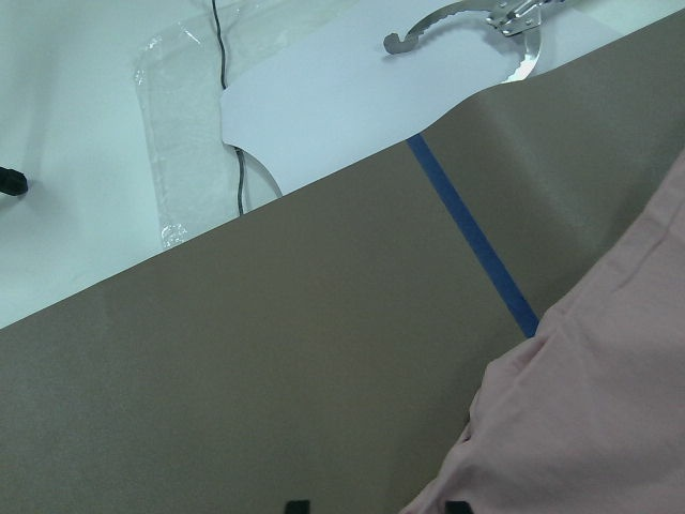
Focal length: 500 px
The surface at 46,362 is how far from the surface at 481,298? No need to be exact. 28 cm.
depth of the surface at 65,127
No need to be exact. 59 cm.
Guess how far the surface at 46,362 is from the lens. No need to be exact. 32 cm.
Give the depth of the surface at 250,315 relative to the camera. No need to be exact. 30 cm.
Quick one: the surface at 297,464 or the surface at 248,110, which is farther out from the camera? The surface at 248,110.
